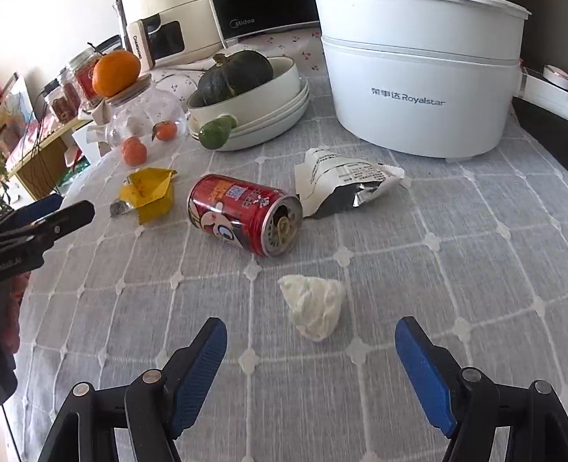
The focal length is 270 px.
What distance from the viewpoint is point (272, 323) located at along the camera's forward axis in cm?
17.7

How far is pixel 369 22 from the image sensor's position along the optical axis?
163 millimetres

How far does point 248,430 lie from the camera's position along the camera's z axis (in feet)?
0.431

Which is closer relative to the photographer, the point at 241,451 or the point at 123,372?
the point at 241,451

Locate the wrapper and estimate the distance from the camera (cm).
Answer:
[148, 192], 26.5 cm

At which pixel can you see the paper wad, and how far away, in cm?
[314, 306], 13.5 cm

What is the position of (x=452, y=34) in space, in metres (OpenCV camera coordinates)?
(0.118, -0.150, 0.133)

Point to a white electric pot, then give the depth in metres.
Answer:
(420, 75), 0.174 metres

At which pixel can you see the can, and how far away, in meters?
(244, 215), 0.185 meters

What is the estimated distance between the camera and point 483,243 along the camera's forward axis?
17.1 cm

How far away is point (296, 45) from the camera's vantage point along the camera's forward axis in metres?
0.386

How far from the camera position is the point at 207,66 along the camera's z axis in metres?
0.433

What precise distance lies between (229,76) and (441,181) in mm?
259

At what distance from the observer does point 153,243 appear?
258mm

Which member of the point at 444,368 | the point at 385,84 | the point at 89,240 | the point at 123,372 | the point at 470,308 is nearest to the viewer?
the point at 444,368

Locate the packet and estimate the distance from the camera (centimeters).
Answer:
(346, 185), 20.8 centimeters

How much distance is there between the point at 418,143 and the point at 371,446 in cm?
24.8

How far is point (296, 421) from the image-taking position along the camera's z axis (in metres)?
0.131

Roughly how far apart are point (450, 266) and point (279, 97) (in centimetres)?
24.8

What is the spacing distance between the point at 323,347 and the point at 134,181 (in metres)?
0.258

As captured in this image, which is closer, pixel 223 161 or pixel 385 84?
pixel 385 84

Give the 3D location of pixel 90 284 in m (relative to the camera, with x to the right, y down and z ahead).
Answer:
(-0.216, 0.054, 0.242)
